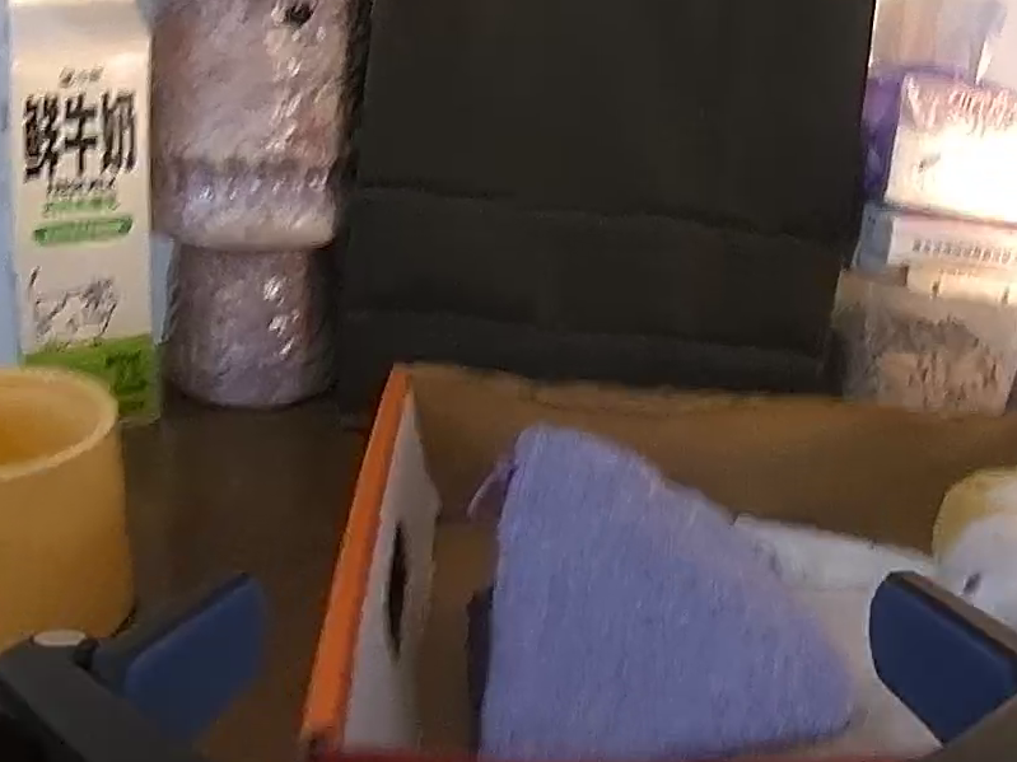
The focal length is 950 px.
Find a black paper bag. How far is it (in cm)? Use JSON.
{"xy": [609, 166], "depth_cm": 47.5}
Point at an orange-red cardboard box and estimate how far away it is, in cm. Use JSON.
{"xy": [863, 471], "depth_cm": 42.1}
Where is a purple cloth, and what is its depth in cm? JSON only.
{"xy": [643, 625], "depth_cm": 25.4}
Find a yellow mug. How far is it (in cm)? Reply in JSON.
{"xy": [0, 540], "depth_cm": 25.4}
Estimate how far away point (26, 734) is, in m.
0.075
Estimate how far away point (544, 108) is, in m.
0.467
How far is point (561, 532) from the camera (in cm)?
28.9
